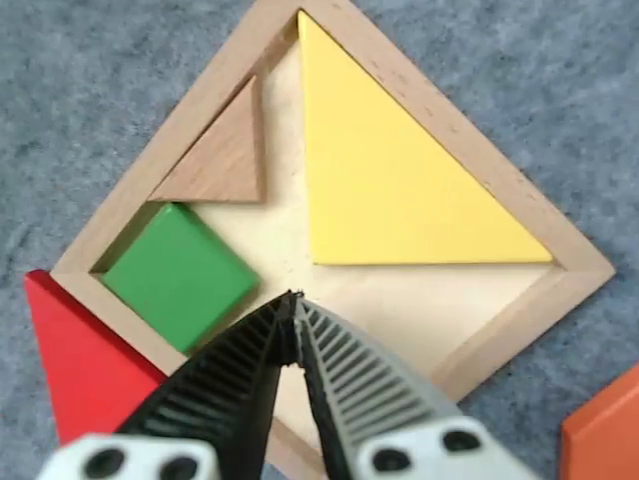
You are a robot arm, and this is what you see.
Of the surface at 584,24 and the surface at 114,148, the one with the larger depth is the surface at 114,148.
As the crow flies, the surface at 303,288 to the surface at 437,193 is 5.1 cm.
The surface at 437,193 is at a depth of 12.5 cm.
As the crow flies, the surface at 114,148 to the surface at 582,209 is 14.2 cm.
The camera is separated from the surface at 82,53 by 13.4 cm.
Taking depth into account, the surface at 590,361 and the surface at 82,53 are 18.1 cm apart.
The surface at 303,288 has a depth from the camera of 14.4 cm.
